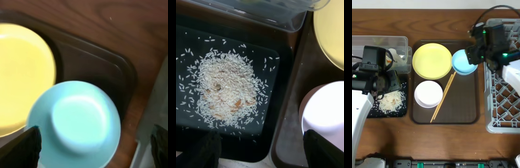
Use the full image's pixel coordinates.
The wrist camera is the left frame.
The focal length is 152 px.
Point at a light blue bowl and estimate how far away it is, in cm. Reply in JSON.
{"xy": [78, 118], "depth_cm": 22.4}
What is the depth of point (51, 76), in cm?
23.9
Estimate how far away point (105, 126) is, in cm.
20.9
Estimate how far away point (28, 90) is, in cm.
24.0
